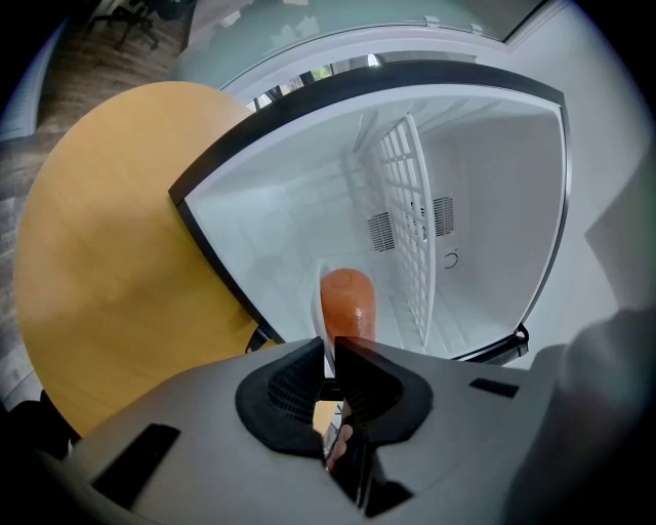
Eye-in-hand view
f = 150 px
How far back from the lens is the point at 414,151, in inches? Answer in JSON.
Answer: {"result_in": 4.5}
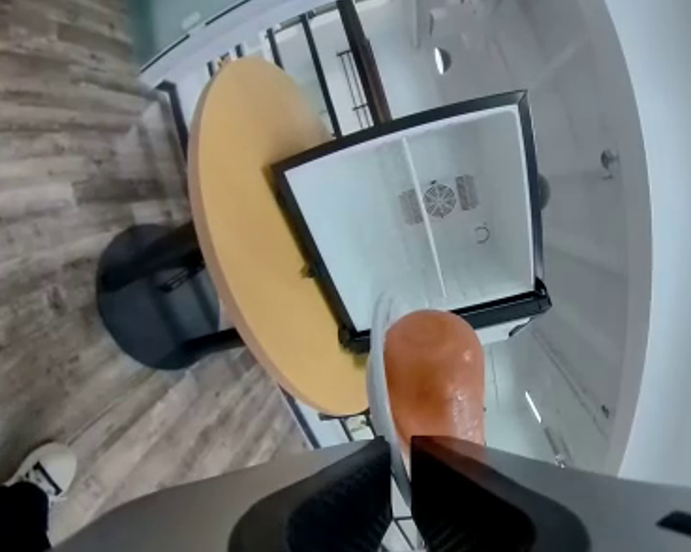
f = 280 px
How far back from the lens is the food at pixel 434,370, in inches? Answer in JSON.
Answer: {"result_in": 4.2}
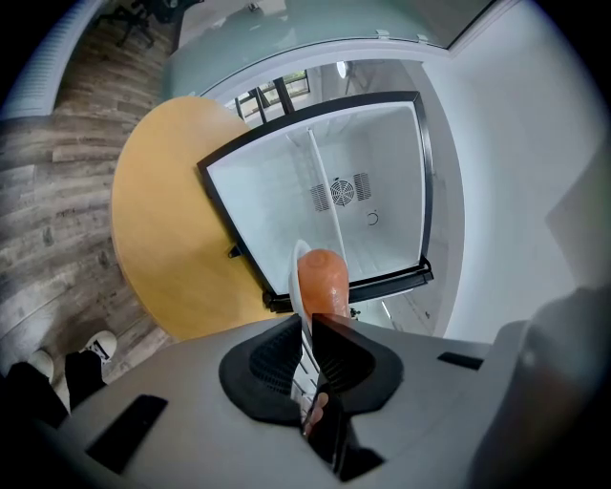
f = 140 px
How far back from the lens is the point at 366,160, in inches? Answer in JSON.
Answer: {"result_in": 15.9}
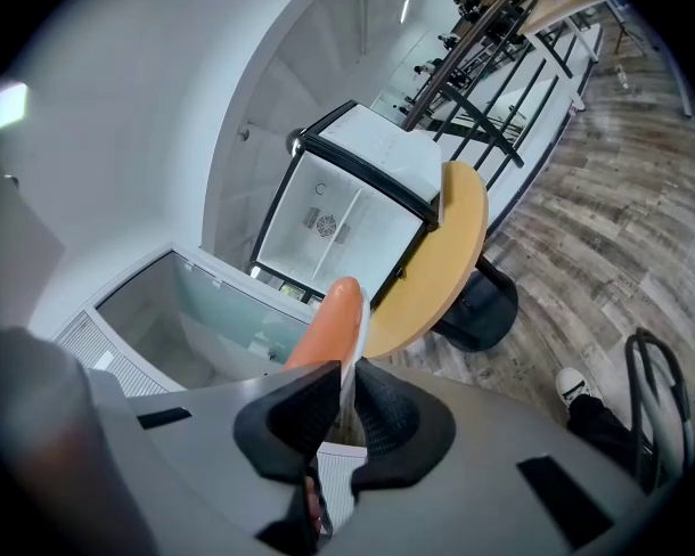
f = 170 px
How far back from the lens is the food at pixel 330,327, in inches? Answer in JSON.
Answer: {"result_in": 4.7}
